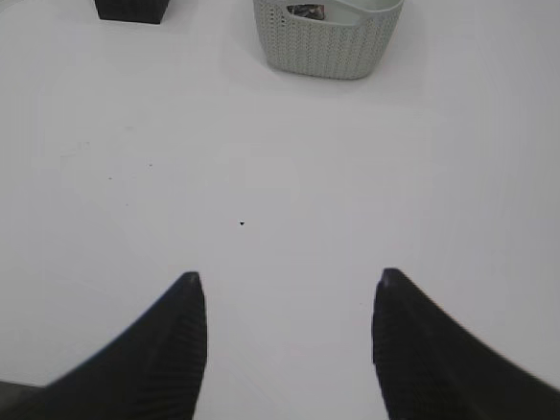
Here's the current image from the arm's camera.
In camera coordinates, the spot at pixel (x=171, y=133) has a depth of forty-five centimetres.
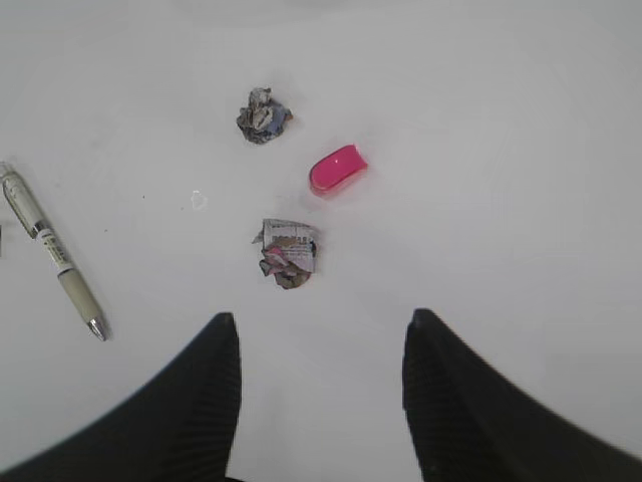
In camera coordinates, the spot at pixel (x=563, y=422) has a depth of seven centimetres.
